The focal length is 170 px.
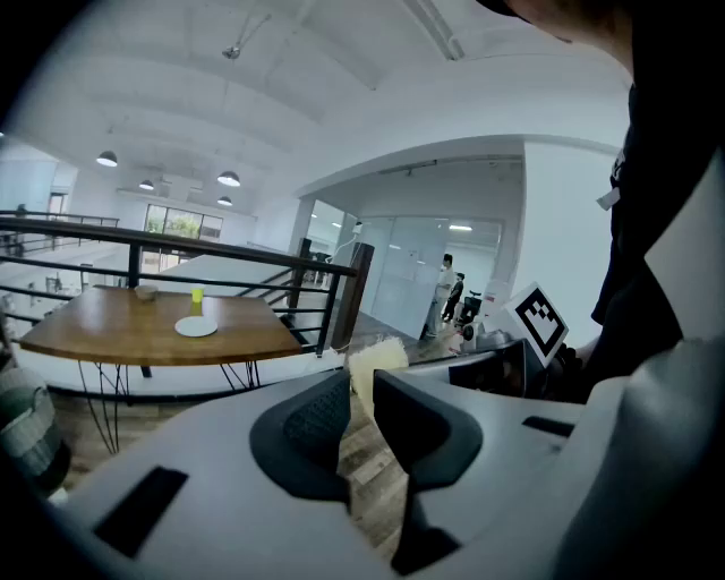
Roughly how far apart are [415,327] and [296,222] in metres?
3.420

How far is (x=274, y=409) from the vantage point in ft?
0.186

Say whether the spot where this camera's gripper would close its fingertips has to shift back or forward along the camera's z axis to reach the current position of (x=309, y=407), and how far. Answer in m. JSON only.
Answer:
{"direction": "back", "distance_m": 0.041}

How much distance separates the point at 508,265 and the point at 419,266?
161.2cm

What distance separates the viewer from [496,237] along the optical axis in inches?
106.58

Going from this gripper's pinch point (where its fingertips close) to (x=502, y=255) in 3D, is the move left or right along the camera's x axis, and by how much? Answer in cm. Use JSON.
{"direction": "right", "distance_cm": 233.3}

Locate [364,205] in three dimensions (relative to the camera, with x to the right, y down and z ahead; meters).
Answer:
(0.072, -2.170, 4.216)

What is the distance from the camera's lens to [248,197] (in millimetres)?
3927

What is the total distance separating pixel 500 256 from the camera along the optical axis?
2.391 metres

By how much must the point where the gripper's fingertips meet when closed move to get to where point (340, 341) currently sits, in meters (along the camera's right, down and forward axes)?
(-0.243, 0.539, 1.756)

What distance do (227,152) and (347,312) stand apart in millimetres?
4802

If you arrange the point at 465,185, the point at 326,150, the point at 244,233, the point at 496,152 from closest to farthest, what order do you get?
the point at 496,152 → the point at 326,150 → the point at 465,185 → the point at 244,233

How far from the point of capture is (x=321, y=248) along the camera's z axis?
4429 mm

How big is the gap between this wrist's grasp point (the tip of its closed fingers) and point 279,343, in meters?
0.606

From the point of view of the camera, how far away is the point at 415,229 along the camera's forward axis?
3.504m

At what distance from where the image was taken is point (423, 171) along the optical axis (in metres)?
2.915

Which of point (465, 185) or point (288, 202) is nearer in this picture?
point (465, 185)

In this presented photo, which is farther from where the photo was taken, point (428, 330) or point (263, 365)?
point (428, 330)

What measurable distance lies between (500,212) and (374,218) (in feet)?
9.334

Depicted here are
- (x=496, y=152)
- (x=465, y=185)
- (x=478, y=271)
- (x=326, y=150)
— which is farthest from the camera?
(x=478, y=271)

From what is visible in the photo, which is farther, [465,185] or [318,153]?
[465,185]

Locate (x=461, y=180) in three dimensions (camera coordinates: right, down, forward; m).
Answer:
(1.852, -2.004, 2.609)

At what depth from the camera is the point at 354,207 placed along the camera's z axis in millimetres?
4444

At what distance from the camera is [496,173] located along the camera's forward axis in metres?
2.214

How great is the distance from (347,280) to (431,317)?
2.402 metres

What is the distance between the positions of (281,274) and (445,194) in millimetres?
3356

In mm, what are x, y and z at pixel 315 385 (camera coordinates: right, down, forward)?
(-25, 53, 84)
